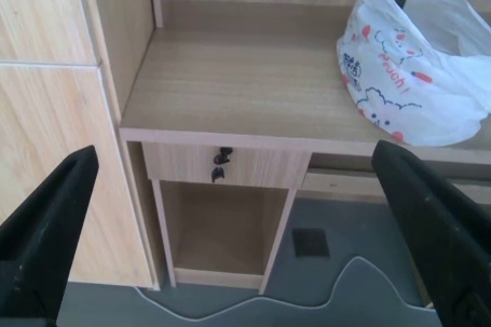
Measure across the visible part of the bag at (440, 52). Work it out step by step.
Real span ≈ 25.0 cm
Endpoints: (365, 116), (482, 18)
Span in the image = √((482 − 365)² + (116 − 18)²) = 153 px
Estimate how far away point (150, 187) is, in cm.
76.2
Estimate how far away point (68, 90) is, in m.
0.496
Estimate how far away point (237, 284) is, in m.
1.029
